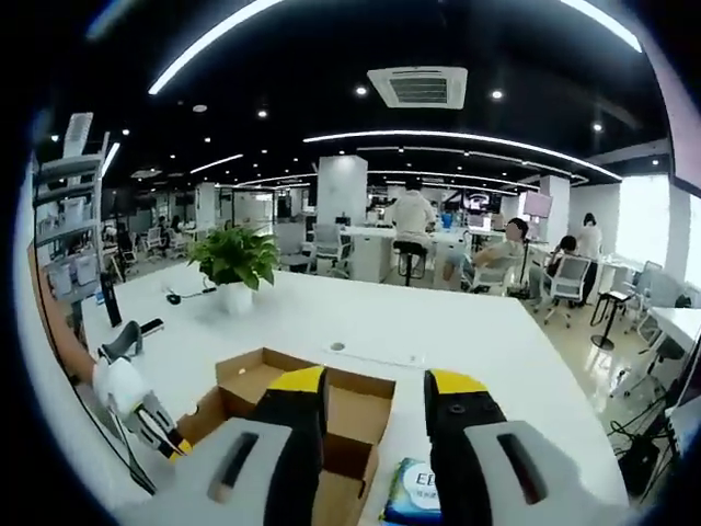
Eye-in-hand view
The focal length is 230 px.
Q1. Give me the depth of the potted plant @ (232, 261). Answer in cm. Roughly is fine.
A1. 69

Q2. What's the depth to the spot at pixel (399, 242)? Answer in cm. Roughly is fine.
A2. 271

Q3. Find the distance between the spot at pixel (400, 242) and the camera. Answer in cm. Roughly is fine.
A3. 271

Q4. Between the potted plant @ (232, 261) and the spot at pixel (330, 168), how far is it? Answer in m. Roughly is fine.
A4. 5.08

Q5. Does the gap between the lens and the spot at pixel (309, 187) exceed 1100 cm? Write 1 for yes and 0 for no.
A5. 0

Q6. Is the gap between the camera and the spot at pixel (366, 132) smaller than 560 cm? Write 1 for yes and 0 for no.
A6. 1

